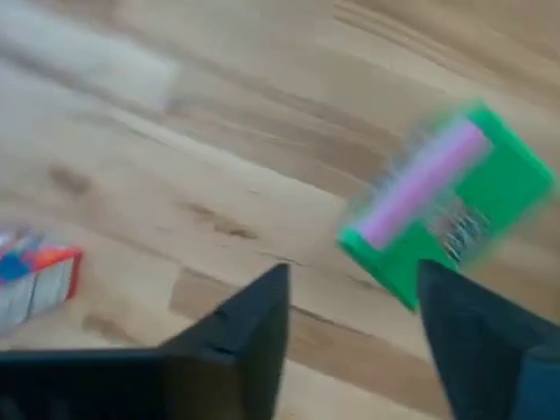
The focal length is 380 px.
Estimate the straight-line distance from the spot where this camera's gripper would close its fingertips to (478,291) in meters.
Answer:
0.036

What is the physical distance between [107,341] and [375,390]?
0.219m

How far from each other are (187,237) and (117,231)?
57 mm

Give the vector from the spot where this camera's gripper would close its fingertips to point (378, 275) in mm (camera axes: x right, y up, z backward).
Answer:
(14, -5, -27)

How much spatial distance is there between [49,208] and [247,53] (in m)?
0.197

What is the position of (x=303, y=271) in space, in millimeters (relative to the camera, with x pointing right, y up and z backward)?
(18, -44, -273)

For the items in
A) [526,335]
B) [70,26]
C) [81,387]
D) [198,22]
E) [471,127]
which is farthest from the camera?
[70,26]

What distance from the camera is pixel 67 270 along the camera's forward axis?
314 millimetres

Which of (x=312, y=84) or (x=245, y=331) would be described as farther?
(x=312, y=84)

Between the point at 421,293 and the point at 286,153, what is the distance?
174 millimetres

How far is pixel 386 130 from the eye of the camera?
0.240 m

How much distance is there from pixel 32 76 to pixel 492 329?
338 mm

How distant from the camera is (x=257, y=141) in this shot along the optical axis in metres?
0.262

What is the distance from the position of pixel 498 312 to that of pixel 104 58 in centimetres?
29.4

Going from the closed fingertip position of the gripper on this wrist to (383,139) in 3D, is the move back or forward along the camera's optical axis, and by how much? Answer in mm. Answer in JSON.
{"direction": "forward", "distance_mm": 134}

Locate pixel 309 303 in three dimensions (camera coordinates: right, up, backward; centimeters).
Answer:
(2.3, -6.9, -27.7)

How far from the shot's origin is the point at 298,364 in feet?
0.947

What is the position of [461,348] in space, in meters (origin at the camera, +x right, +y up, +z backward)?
(0.038, -0.029, -0.075)

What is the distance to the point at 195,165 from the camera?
0.908 feet

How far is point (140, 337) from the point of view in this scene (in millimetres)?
318

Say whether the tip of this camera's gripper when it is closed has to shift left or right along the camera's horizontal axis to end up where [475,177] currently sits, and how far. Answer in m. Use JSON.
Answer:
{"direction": "right", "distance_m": 0.042}

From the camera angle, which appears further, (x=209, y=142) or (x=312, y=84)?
(x=209, y=142)

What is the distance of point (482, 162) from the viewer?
117 millimetres

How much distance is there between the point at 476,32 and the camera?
21.5cm

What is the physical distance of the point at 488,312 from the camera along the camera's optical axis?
0.223 feet

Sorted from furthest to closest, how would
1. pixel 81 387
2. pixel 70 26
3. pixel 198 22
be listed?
pixel 70 26, pixel 198 22, pixel 81 387

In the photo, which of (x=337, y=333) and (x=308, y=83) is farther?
(x=337, y=333)
